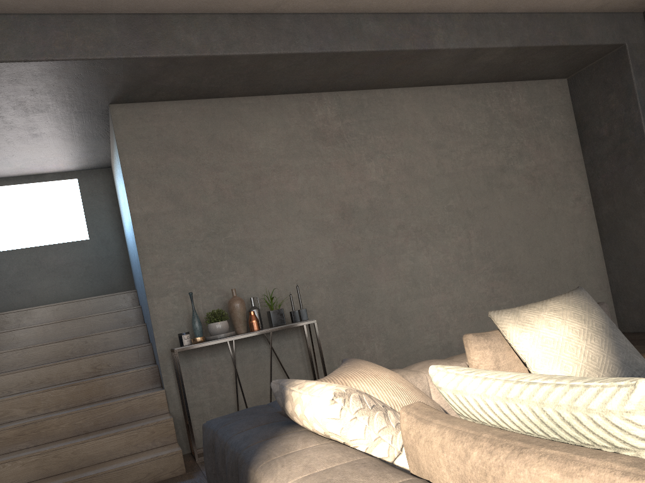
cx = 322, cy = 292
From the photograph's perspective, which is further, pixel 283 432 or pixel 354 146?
pixel 354 146

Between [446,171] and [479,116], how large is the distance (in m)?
0.72

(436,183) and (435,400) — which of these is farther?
(436,183)

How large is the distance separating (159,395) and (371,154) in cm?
276

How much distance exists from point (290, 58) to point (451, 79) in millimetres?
1855

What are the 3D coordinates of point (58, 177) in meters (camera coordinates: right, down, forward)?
(-2.68, -1.18, 5.66)

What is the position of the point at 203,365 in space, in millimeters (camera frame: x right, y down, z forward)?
(-937, 571, 4364)

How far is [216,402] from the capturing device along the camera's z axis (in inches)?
172

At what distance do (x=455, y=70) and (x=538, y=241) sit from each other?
1.87 meters

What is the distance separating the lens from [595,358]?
2211 mm

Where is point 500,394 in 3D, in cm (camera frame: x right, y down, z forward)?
(30, 17, 94)

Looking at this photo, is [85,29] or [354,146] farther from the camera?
[354,146]

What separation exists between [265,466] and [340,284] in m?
3.49

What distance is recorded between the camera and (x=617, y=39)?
517cm

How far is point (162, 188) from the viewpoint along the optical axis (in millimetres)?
4368

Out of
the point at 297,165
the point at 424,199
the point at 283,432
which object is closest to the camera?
the point at 283,432

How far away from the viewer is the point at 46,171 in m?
5.55

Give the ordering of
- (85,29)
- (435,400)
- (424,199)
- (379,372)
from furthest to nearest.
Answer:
(424,199), (85,29), (435,400), (379,372)

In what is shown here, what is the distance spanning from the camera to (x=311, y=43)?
409cm

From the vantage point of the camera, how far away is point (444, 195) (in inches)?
207

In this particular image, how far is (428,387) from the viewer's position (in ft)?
7.50

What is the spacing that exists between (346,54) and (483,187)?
6.52ft

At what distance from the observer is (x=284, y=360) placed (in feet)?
15.1
